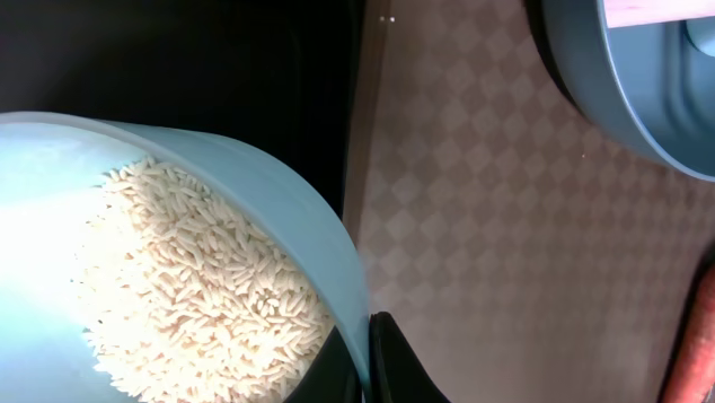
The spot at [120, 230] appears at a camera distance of 11 cm.
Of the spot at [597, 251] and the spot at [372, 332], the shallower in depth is the spot at [372, 332].
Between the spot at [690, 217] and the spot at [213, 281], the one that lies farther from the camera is the spot at [690, 217].
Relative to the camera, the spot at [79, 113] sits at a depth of 12 cm.
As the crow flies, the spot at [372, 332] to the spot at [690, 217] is 26 cm.
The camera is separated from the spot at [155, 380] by 12 cm.
